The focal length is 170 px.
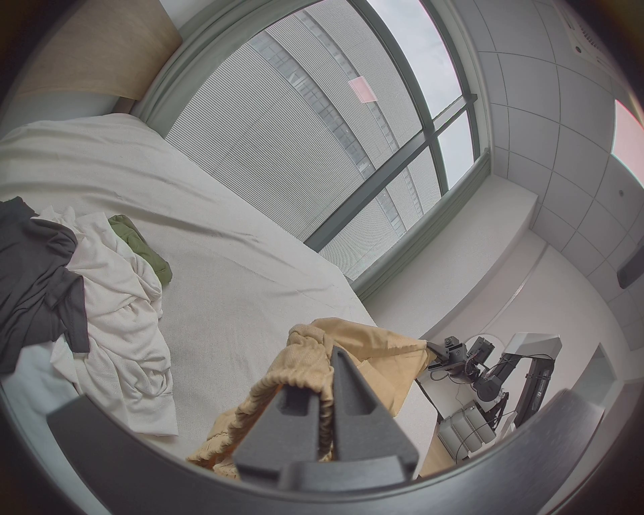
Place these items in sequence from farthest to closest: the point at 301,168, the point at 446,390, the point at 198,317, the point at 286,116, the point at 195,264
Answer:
the point at 446,390 → the point at 301,168 → the point at 286,116 → the point at 195,264 → the point at 198,317

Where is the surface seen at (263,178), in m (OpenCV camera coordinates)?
(-0.418, -0.562, 1.128)

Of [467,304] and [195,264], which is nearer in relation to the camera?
[195,264]

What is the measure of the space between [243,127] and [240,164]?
23.7cm

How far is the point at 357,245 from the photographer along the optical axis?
1.75 m

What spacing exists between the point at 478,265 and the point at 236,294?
2.30m

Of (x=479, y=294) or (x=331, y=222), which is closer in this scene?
(x=331, y=222)

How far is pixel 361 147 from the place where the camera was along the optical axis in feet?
4.15

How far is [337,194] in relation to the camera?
1.45 metres

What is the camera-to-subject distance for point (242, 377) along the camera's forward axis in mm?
250

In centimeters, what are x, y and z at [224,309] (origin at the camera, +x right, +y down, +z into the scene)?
(-20.8, 11.1, 33.2)

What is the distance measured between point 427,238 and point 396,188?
0.78 metres

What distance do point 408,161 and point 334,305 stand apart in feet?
4.57

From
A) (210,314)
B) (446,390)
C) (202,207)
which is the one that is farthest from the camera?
(446,390)

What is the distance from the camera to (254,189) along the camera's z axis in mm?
1151

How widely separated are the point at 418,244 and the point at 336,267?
1.06m

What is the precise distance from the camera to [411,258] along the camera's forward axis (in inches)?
78.82

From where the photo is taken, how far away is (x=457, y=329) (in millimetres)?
1925

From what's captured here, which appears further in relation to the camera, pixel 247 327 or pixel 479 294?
pixel 479 294

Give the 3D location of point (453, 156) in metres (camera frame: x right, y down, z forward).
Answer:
(1.522, -1.175, 1.540)

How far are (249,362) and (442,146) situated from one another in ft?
7.48

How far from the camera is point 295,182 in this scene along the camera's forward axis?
1252mm

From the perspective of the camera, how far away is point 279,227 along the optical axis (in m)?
1.12
